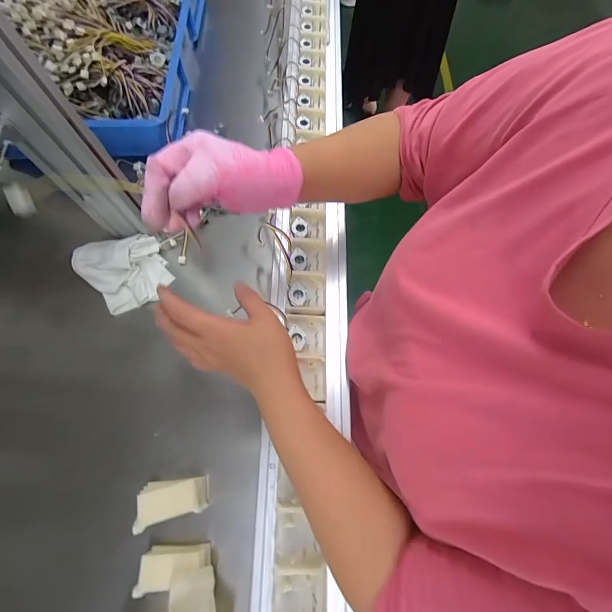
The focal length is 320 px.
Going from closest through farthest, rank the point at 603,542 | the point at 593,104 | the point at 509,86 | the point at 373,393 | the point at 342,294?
the point at 603,542 < the point at 593,104 < the point at 509,86 < the point at 373,393 < the point at 342,294

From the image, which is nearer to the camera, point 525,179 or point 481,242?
point 525,179

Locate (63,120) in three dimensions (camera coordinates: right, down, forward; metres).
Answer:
(-0.298, -0.229, 0.388)

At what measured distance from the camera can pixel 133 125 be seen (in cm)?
60.7

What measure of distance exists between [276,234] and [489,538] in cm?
36.3

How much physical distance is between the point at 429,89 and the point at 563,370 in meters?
1.62

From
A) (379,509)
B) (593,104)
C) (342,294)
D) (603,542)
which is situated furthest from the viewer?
(342,294)

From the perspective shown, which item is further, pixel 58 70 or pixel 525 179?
pixel 58 70

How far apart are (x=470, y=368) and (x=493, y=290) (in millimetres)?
54

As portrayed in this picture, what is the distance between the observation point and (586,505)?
0.15 meters

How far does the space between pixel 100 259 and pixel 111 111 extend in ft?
1.11

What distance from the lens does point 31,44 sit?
1.995ft

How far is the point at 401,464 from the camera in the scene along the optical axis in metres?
0.25

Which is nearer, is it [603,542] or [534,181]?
[603,542]

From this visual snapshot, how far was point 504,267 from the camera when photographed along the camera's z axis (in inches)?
8.39

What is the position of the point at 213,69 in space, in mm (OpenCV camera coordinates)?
(-252, -646, 853)

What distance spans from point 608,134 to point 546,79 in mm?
59

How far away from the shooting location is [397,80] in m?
1.32

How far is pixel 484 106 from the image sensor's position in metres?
0.24

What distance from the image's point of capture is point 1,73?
322mm

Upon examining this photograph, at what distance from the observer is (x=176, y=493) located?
0.43 metres

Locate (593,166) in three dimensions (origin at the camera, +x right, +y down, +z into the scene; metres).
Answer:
(0.160, -0.078, 0.176)

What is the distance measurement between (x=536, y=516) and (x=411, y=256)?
0.619ft
